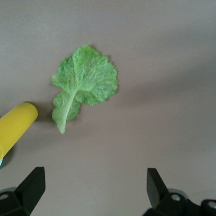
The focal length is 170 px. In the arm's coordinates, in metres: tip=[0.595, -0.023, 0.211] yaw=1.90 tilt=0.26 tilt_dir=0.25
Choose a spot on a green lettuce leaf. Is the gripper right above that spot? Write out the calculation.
Green lettuce leaf: pixel (85, 82)
Where the gripper would land: (104, 101)
Gap right in the picture ≈ -0.034 m
Gap up in the picture ≈ 0.041 m
Picture right, in the arm's axes = (cos(yaw), sin(yaw)) = (cos(1.90), sin(1.90)) = (-0.323, 0.946)
Picture up, in the arm's axes = (-sin(yaw), cos(yaw)) = (-0.946, -0.323)
Move = gap right × picture right + gap up × picture up = -0.034 × (-0.323, 0.946) + 0.041 × (-0.946, -0.323) = (-0.028, -0.045) m
New position = tip + move = (0.595, -0.023) + (-0.028, -0.045) = (0.567, -0.068) m
Length of the move = √((-0.028)² + (-0.045)²) = 0.053 m
Lined up (within 0.02 m)? 0.053 ≥ 0.02, so no
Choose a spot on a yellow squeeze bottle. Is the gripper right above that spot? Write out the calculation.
Yellow squeeze bottle: pixel (1, 134)
Where the gripper would land: (104, 101)
Gap right in the picture ≈ -0.152 m
Gap up in the picture ≈ -0.015 m
Picture right, in the arm's axes = (cos(yaw), sin(yaw)) = (cos(1.90), sin(1.90)) = (-0.323, 0.946)
Picture up, in the arm's axes = (-sin(yaw), cos(yaw)) = (-0.946, -0.323)
Move = gap right × picture right + gap up × picture up = -0.152 × (-0.323, 0.946) + (-0.015) × (-0.946, -0.323) = (0.063, -0.139) m
New position = tip + move = (0.595, -0.023) + (0.063, -0.139) = (0.658, -0.162) m
Length of the move = √(0.063² + (-0.139)²) = 0.153 m
Lined up (within 0.02 m)? 0.153 ≥ 0.02, so no
